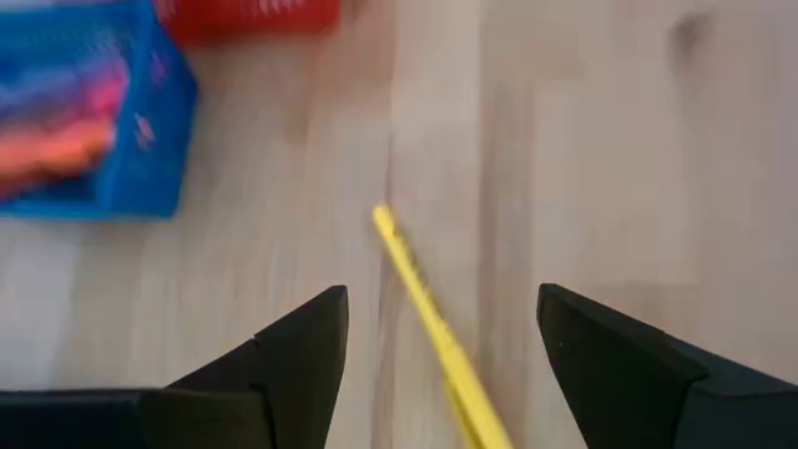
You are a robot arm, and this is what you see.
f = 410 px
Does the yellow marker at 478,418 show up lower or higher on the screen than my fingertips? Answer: The yellow marker at 478,418 is lower in the photo.
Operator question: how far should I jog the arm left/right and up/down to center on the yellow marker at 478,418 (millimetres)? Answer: To line the gripper up with the yellow marker at 478,418, it should move 24 millimetres right and 87 millimetres down.
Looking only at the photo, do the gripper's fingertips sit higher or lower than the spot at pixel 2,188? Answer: The gripper's fingertips are lower in the photo.
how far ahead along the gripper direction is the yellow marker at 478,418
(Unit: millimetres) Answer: The approach-axis offset between the TCP and the yellow marker at 478,418 is 44 millimetres.
